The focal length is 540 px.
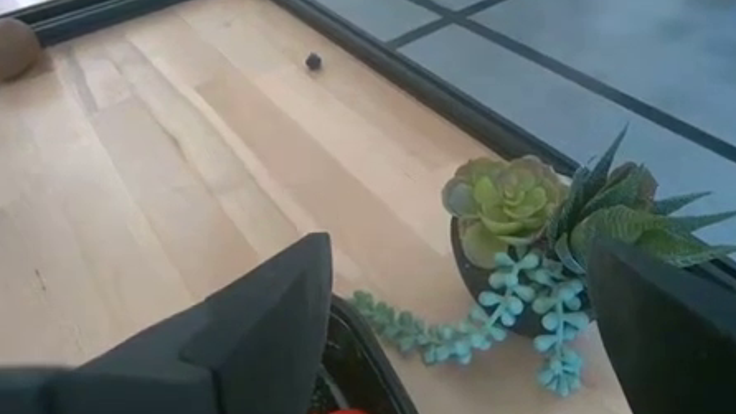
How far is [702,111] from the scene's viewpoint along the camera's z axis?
1655mm

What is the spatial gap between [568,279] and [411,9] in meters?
2.277

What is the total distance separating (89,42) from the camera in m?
0.621

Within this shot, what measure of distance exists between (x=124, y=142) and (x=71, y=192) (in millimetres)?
63

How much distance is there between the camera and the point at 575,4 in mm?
2230

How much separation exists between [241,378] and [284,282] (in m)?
0.018

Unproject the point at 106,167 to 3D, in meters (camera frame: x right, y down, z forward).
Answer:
(-0.213, -0.033, 0.459)

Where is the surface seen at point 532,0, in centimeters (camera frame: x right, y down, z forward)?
(73.2, -91.8, 229.2)

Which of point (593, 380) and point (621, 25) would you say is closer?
point (593, 380)

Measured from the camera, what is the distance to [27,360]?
339mm

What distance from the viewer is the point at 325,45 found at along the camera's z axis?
562 millimetres

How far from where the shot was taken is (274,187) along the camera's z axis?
42.0 centimetres

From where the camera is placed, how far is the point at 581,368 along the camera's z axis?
29.2cm

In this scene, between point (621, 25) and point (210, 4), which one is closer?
point (210, 4)

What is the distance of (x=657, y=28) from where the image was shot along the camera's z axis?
2027 mm

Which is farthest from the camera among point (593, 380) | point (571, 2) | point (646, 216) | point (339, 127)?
point (571, 2)

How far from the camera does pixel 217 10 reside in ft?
2.120

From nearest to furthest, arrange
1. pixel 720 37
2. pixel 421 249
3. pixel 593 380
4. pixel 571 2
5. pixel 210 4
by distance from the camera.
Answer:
pixel 593 380, pixel 421 249, pixel 210 4, pixel 720 37, pixel 571 2

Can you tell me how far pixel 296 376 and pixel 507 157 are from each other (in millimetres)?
348

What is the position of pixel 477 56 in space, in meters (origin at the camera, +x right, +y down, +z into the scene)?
(0.424, -0.578, 2.014)

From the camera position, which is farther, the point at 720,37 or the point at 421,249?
the point at 720,37

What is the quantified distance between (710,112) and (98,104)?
178.1cm

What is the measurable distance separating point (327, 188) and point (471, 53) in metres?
1.779
